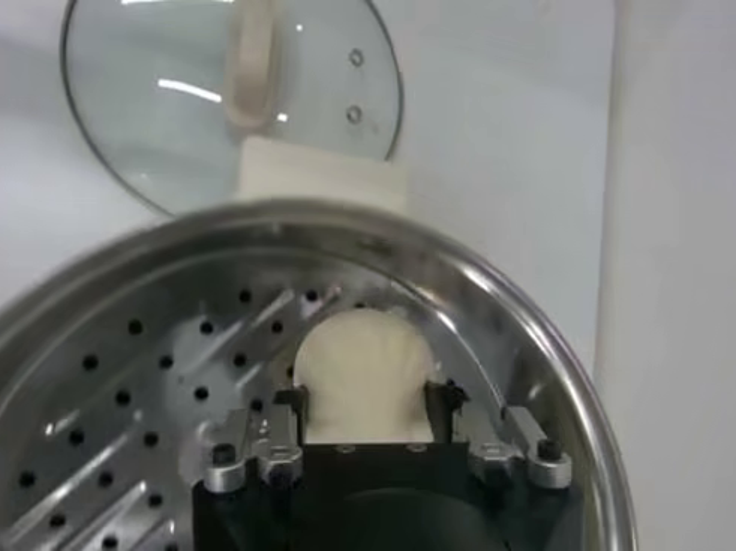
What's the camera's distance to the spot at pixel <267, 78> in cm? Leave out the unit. 38.1
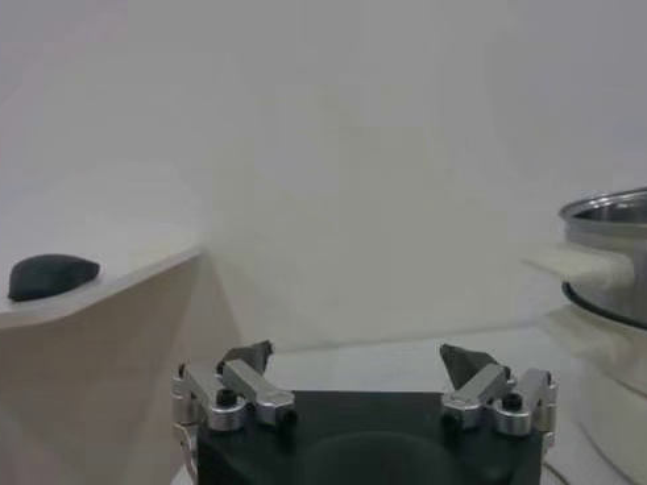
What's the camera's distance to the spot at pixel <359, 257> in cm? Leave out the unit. 70.9
